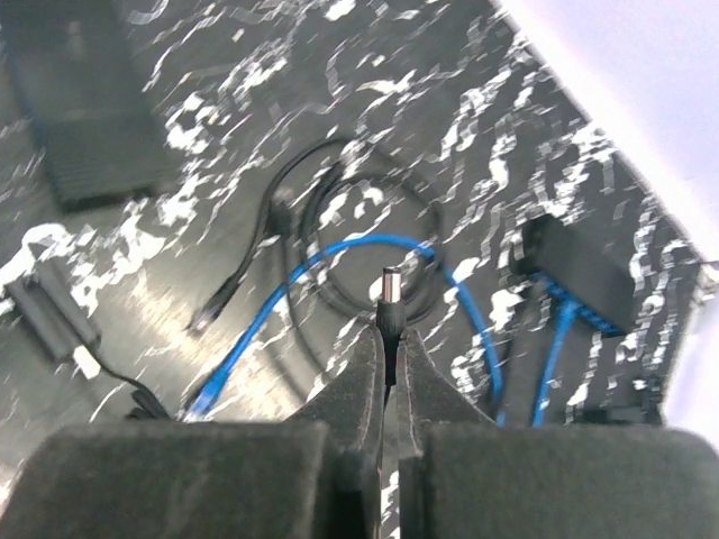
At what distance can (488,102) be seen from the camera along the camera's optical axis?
1.646 ft

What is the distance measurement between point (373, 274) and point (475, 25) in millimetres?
316

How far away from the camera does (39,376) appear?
0.957ft

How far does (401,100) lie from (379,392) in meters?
0.401

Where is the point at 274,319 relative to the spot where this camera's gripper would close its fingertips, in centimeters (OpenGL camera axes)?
(-6.5, -1.7, -20.7)

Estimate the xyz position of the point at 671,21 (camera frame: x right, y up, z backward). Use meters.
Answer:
(0.312, 0.249, -0.462)

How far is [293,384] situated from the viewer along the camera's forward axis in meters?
0.352

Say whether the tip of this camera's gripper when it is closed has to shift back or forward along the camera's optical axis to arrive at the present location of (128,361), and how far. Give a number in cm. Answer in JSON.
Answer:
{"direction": "forward", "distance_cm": 16.3}

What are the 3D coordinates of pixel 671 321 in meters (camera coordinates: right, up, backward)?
(0.379, -0.063, -0.560)

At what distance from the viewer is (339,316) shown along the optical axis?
1.241ft

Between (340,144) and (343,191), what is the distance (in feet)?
0.138

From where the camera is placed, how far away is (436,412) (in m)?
0.082

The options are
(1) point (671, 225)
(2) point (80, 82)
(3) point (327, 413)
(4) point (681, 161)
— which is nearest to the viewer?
(3) point (327, 413)

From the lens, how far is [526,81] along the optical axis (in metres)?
0.536

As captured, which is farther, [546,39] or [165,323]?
[546,39]

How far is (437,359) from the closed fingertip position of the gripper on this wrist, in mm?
272

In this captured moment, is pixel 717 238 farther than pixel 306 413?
Yes

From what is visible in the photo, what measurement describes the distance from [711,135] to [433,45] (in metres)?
0.332

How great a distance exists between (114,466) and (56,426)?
309 millimetres

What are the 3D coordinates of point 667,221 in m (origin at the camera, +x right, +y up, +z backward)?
(0.401, 0.062, -0.601)

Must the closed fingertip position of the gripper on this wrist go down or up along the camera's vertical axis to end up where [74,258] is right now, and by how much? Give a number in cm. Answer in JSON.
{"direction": "up", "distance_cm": 2.6}

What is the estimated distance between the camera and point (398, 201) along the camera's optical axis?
1.393 ft

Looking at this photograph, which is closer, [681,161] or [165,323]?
[165,323]

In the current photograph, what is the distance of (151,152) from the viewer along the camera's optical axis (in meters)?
0.319

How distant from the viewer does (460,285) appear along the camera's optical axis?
430 mm

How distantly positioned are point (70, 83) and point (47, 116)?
0.084 feet

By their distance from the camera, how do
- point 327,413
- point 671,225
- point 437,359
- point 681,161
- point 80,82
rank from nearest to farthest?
point 327,413 → point 80,82 → point 437,359 → point 681,161 → point 671,225
